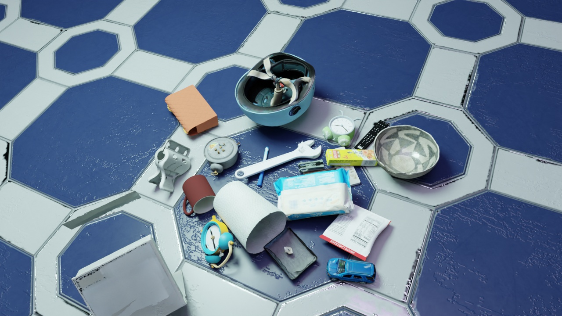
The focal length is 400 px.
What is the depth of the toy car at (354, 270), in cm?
97.8
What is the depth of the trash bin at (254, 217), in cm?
104.8
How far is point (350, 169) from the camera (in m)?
1.170
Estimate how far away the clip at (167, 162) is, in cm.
117.0
